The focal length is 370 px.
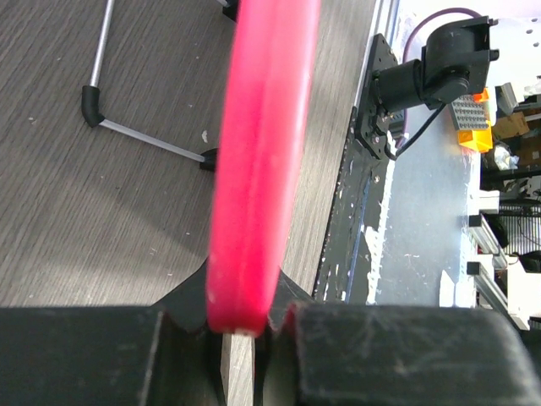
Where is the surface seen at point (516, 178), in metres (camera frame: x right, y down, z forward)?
(2.170, -0.221, 3.365)

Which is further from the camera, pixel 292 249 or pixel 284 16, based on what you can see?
pixel 292 249

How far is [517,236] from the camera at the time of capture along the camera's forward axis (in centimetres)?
326.9

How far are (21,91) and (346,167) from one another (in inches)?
14.30

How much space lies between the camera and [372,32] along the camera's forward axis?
1.888ft

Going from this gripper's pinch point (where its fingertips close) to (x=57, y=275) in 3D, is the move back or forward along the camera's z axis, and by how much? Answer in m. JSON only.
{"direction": "forward", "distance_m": 0.061}

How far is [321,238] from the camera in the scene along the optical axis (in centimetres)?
42.1

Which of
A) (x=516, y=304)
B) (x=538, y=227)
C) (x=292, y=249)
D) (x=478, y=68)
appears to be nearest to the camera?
(x=292, y=249)

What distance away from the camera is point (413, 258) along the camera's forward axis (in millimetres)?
613

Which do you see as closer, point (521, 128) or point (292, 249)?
point (292, 249)

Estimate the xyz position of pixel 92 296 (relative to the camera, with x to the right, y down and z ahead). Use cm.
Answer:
(-11.3, 6.0, 22.4)

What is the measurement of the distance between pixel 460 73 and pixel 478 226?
0.540 metres

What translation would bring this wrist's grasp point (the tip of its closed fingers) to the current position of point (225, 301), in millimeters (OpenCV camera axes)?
(5, -3, -89)

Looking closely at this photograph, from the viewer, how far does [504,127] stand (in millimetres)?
3615

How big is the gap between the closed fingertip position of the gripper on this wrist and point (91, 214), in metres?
0.131

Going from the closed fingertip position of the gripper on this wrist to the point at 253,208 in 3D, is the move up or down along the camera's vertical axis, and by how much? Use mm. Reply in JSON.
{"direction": "up", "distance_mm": 18}

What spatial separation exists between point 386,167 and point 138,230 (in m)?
0.418

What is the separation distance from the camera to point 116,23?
0.829ft

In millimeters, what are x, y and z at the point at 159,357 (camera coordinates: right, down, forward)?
(-10, 13, 31)

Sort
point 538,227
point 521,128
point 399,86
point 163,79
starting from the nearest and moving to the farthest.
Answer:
1. point 163,79
2. point 399,86
3. point 538,227
4. point 521,128

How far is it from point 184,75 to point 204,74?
0.074 ft

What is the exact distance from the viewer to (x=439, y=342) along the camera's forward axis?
3.3 centimetres

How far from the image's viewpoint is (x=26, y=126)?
20.4 cm

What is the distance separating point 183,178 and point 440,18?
0.713m

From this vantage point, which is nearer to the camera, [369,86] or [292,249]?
[292,249]

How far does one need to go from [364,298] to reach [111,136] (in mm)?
368

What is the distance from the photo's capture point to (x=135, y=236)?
0.250 metres
